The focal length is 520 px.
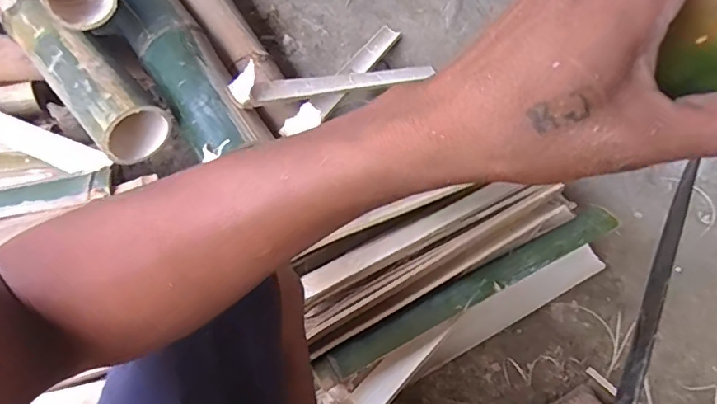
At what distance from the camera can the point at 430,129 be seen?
0.200 m

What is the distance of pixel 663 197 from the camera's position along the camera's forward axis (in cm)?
93.2

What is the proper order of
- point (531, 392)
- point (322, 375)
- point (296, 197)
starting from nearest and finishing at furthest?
point (296, 197)
point (322, 375)
point (531, 392)

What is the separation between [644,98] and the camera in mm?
175

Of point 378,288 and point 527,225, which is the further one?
point 527,225

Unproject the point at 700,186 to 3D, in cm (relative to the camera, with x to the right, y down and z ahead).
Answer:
(62.7, -2.8, 95.8)

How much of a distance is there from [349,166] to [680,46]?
12.5 cm

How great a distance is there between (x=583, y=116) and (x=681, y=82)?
0.143 feet

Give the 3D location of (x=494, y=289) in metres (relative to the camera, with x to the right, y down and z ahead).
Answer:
(0.180, 0.116, 0.689)

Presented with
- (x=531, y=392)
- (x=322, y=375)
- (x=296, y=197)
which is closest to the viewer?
(x=296, y=197)

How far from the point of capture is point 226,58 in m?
0.852

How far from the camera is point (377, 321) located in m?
0.662

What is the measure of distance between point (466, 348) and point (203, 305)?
0.562 meters

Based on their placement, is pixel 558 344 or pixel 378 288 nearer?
pixel 378 288

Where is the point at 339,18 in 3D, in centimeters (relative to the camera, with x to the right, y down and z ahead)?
(-4.3, -40.8, 116.2)

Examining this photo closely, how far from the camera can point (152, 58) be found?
2.653ft

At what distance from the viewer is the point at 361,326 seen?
0.654 metres

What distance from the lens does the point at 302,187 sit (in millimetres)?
215

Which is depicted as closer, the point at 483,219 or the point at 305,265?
the point at 305,265

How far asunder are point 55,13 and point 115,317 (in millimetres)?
646

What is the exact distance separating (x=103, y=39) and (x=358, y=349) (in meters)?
0.700

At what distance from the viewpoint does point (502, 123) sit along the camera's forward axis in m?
0.187

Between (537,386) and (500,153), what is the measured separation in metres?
0.643
